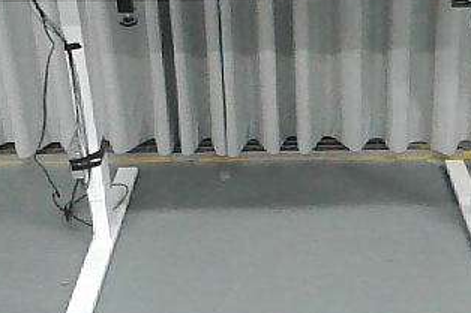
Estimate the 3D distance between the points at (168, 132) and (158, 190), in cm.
19.1
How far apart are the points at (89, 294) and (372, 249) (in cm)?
77.5
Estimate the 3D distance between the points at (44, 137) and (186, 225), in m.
0.628
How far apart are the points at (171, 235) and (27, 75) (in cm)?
71.7
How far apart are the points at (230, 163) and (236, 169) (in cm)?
2.8
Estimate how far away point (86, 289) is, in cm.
190.8
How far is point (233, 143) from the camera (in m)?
2.370
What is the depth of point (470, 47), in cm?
234.6
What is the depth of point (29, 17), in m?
2.323
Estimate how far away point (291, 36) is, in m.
2.324
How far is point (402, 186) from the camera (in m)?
2.370
